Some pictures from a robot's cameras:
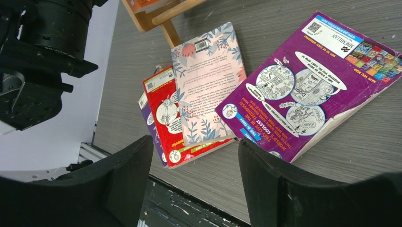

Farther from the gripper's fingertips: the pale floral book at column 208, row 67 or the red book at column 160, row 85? red book
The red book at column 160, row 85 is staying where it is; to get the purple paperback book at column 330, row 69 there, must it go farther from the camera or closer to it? farther
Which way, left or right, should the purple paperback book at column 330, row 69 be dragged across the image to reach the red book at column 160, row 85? left
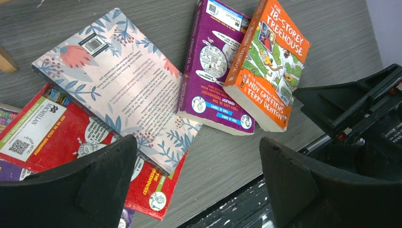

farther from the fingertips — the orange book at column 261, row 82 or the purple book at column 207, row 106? orange book
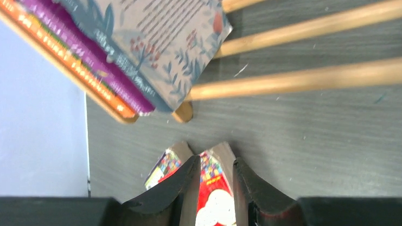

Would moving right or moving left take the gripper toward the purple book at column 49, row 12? left
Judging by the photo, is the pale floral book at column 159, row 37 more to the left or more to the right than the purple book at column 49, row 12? right
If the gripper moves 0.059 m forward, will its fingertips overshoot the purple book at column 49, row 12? no
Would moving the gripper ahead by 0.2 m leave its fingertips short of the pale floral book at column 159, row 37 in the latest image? no
